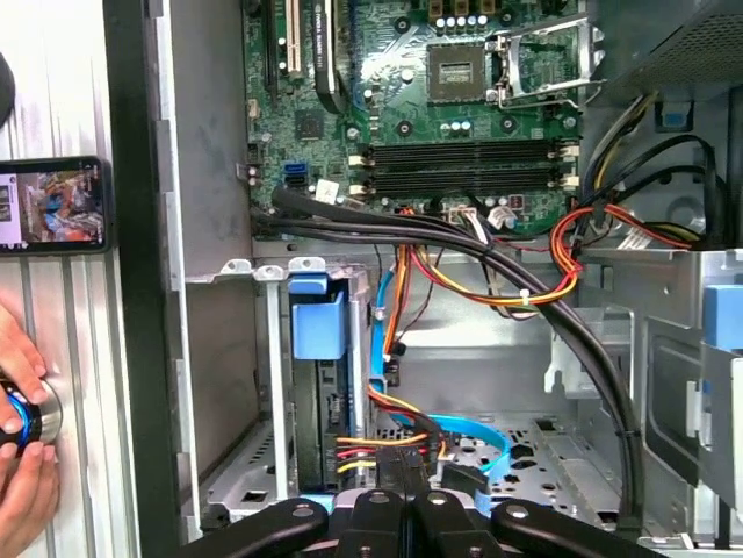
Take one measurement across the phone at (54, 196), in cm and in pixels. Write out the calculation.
Actual size ≈ 7.6 cm
Edges: (53, 158), (57, 250)
Size in the image = √((57 - 53)² + (250 - 158)²) = 92 px
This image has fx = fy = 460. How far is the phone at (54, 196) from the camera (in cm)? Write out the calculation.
Depth = focal length × actual size / size in the image = 460 × 7.6 / 92 = 38.0 cm
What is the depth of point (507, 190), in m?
0.33
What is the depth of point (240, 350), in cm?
34.0
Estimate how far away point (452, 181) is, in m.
0.33
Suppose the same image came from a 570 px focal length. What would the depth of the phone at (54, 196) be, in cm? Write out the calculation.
Depth = focal length × actual size / size in the image = 570 × 7.6 / 92 = 47.1 cm
